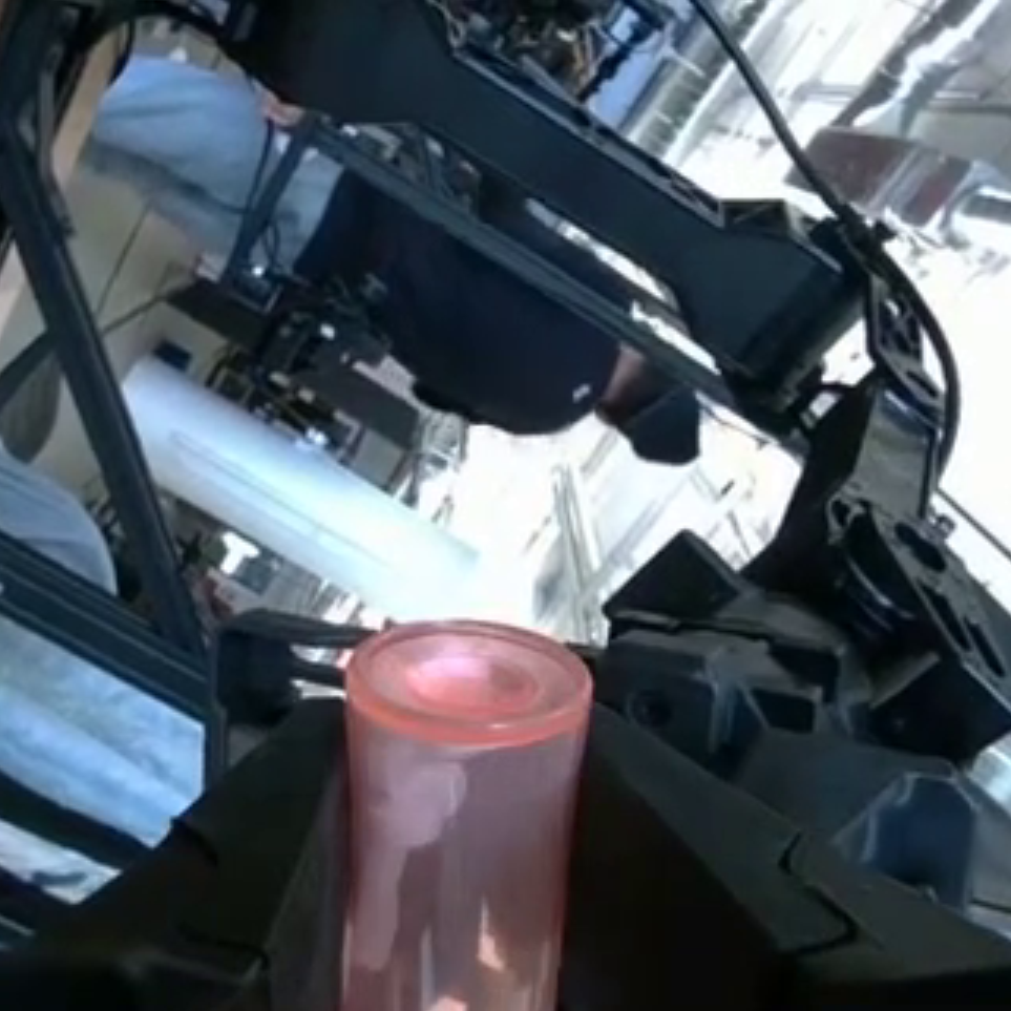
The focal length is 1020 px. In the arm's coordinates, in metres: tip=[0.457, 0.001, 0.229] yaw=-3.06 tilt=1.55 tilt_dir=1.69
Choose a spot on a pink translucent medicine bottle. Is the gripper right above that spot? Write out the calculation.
Pink translucent medicine bottle: pixel (458, 848)
Where the gripper would land: left of the image
Error right in the image ≈ 0.000 m
Error up in the image ≈ 0.020 m
Image right, in the arm's axes = (cos(yaw), sin(yaw)) = (cos(-3.06), sin(-3.06)) = (-0.997, -0.082)
Image up, in the arm's axes = (-sin(yaw), cos(yaw)) = (0.082, -0.997)
Move = error right × image right + error up × image up = 0.000 × (-0.997, -0.082) + 0.020 × (0.082, -0.997) = (0.002, -0.020) m
Goal = tip + move = (0.457, 0.001) + (0.002, -0.020) = (0.459, -0.019) m
Length of the move = √(0.002² + (-0.020)²) = 0.02010 m
Lined up (within 0.02 m)? 0.02010 ≥ 0.02, so no
